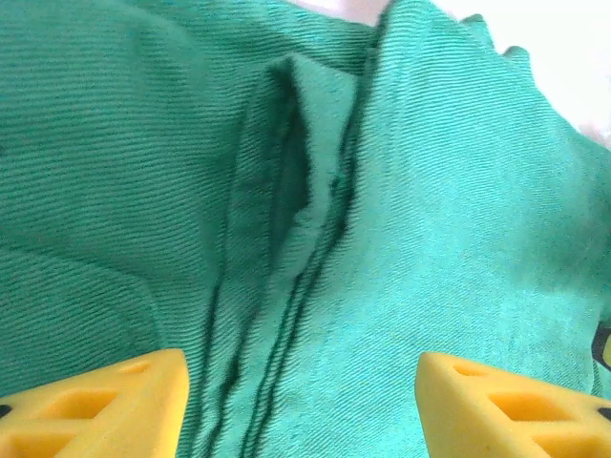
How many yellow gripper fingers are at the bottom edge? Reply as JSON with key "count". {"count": 2}
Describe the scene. A piece of green ribbed cloth with folds and stitched seams fills most of the view, lying on a pale surface. Two yellow gripper fingers reach in from the bottom of the photo, one on each side.
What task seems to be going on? Handling or folding a garment
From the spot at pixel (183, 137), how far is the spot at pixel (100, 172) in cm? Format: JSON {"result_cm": 2.5}
